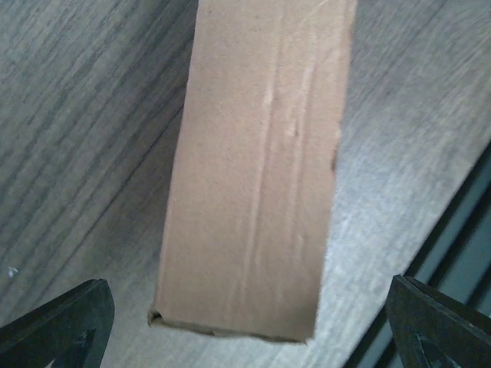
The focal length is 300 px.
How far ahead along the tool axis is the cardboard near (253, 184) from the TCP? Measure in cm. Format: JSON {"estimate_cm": 1.3}
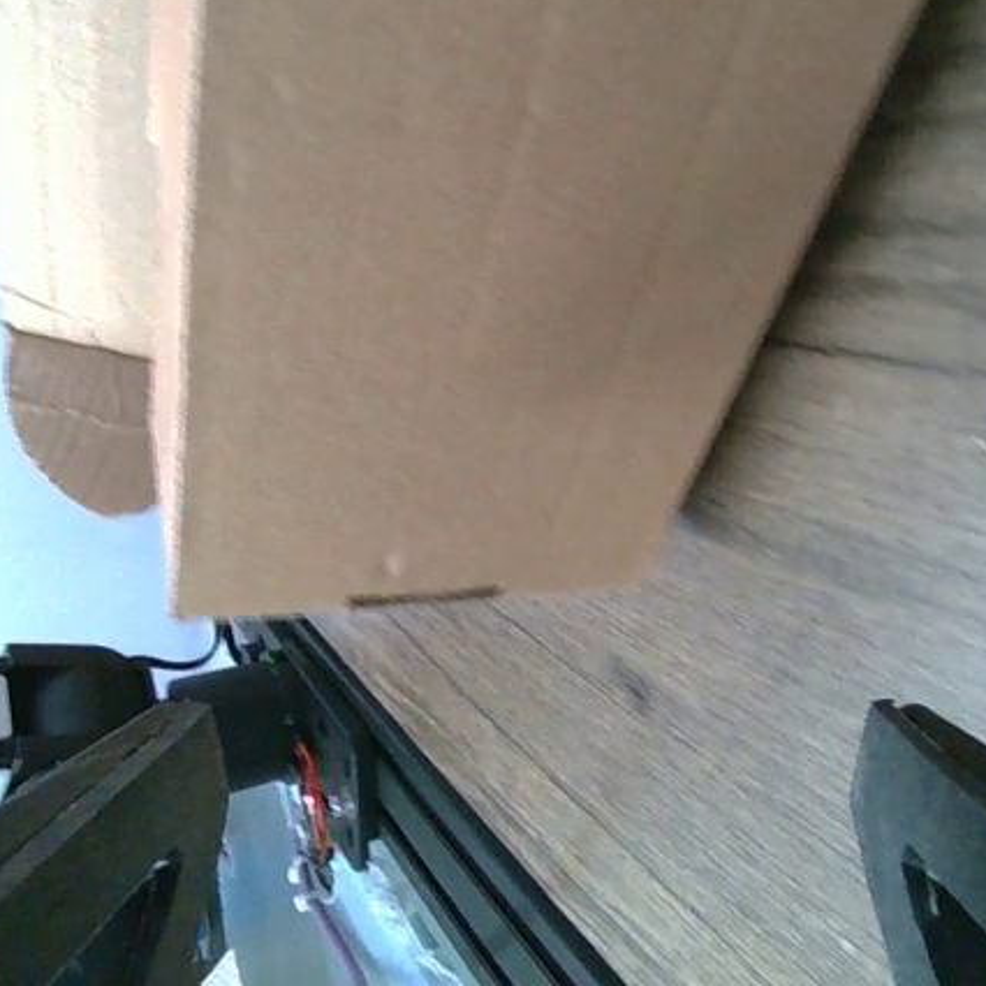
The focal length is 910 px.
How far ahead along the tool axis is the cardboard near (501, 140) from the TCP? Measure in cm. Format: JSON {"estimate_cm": 4.5}
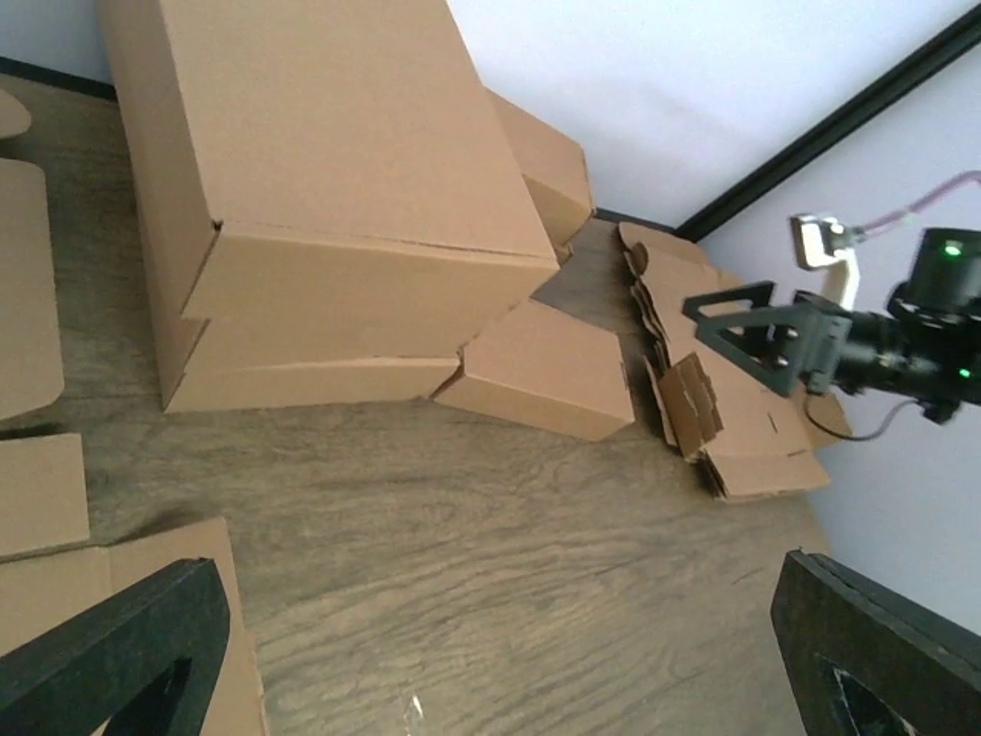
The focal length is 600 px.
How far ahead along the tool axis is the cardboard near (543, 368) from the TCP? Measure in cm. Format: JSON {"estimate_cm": 37.6}
